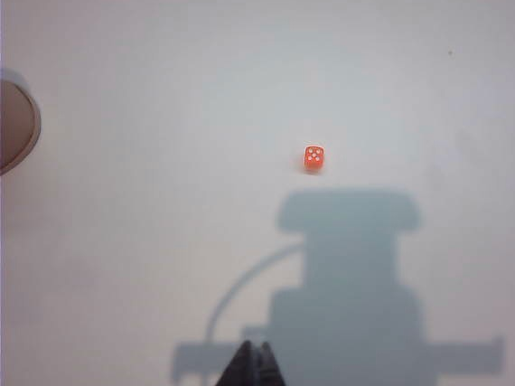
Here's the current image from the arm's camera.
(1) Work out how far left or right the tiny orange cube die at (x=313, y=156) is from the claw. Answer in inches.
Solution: 0.7 inches to the right.
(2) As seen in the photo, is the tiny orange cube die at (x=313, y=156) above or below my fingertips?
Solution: Above.
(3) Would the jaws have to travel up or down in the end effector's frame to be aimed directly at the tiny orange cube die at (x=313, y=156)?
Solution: Down.
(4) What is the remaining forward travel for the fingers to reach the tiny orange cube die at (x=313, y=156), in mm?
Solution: 173 millimetres.
